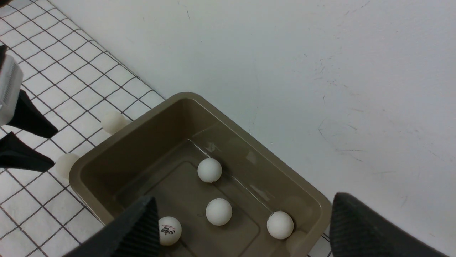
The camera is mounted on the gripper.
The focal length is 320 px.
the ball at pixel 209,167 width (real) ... 4.0 cm
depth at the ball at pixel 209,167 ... 52.3 cm
